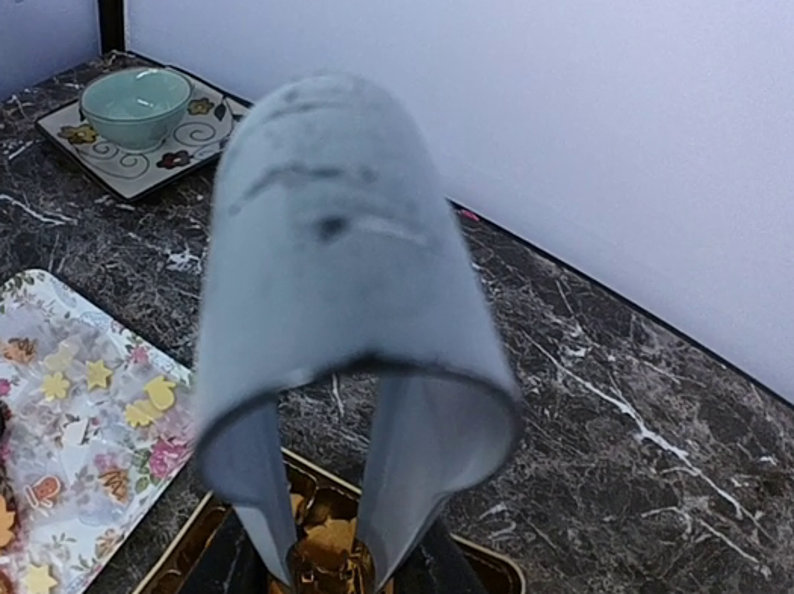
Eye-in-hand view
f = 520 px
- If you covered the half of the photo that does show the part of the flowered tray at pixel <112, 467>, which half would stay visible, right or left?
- Right
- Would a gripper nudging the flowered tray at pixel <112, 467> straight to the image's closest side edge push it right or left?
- Left
